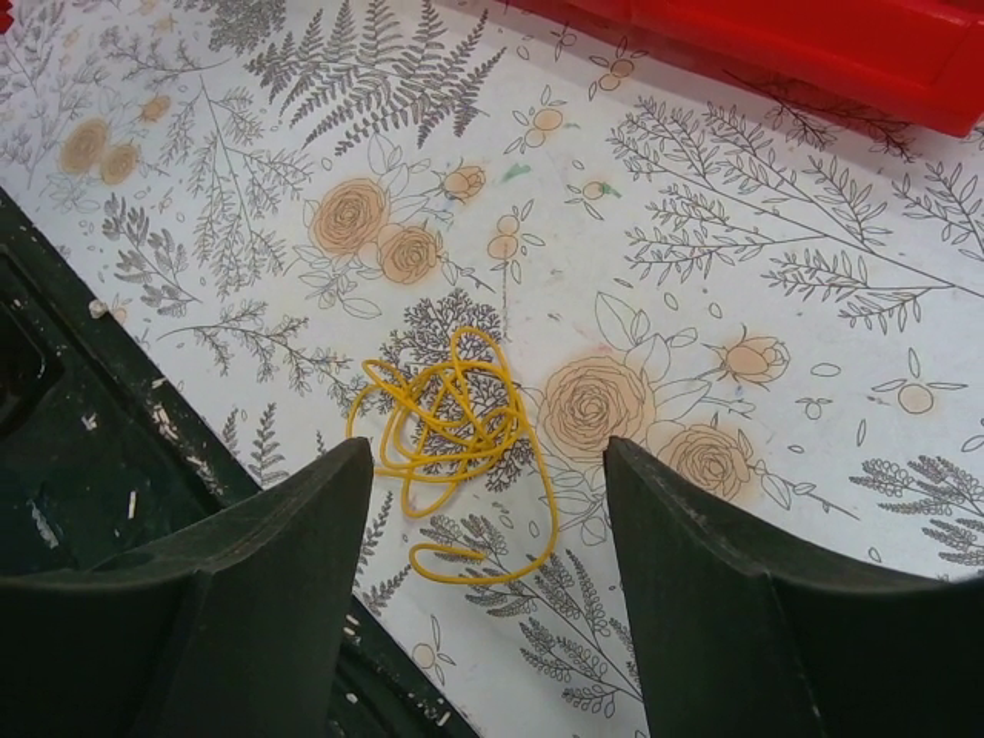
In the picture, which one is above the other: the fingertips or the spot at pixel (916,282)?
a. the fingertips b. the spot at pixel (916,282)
b.
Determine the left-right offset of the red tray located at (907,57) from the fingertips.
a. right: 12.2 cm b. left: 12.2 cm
a.
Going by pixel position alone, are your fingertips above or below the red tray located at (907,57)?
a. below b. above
a.
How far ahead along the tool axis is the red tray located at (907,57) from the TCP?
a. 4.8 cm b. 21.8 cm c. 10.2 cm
c.
